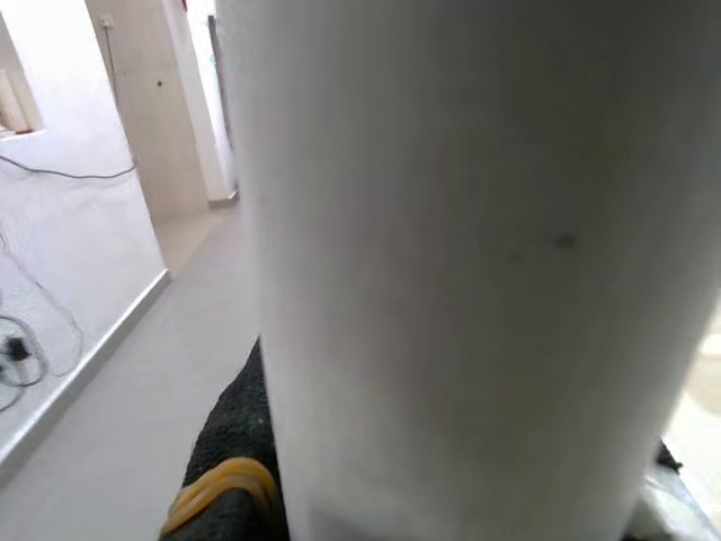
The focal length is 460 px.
What is the distance between the camera and the yellowish fruit at (225,265), in cm? Number only. Not visible? Then just say 'n/a'. n/a
Estimate depth: the white leg at (450,259). Report lengths in cm. Number only. Not visible? Then just say 'n/a'. 5.0
